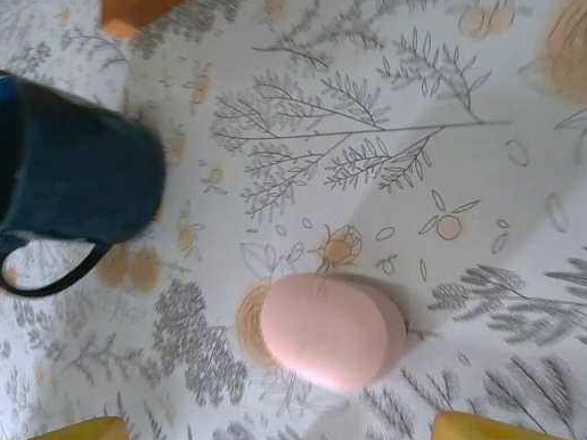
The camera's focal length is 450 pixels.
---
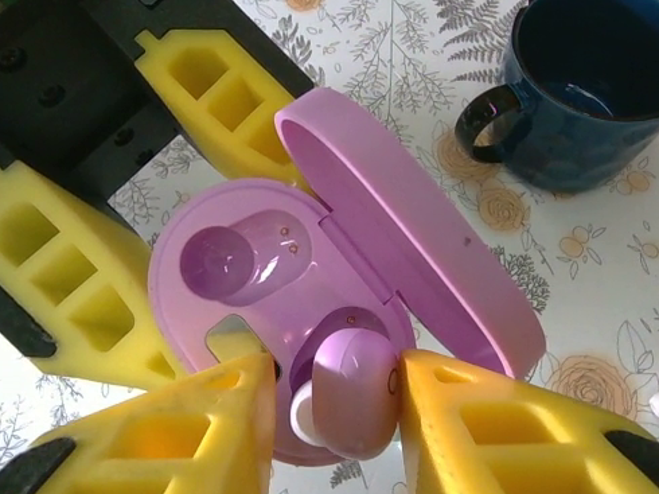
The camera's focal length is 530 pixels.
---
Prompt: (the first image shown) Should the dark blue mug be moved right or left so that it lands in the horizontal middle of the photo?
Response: Right.

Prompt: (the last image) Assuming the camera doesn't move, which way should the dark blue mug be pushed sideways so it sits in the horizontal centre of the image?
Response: Left.

